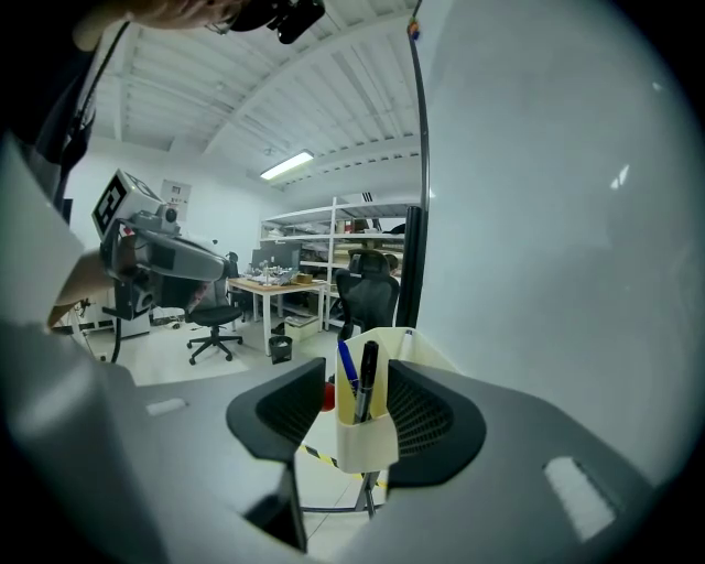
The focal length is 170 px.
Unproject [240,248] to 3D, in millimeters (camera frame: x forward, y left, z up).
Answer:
(2789, 2187, 578)

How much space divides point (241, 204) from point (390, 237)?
283.3cm

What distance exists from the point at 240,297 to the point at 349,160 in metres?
2.598

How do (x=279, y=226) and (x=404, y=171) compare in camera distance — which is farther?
(x=279, y=226)

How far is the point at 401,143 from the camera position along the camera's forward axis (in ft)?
6.241

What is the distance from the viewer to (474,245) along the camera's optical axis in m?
0.130

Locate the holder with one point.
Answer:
[365, 443]

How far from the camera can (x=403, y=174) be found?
242.4 centimetres

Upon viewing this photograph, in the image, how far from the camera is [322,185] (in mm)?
3132

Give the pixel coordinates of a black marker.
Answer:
[365, 379]

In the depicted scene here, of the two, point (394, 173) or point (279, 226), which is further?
point (279, 226)

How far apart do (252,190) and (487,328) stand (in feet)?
12.872

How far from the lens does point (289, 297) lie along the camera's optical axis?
3169 millimetres

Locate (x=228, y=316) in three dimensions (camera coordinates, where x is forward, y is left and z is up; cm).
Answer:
(143.0, 128.5, -38.6)

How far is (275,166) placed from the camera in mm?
2093

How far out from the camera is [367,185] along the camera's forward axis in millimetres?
2725

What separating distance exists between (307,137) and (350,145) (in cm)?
66.8

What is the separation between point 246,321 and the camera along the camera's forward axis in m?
2.414

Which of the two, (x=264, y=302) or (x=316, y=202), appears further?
(x=316, y=202)
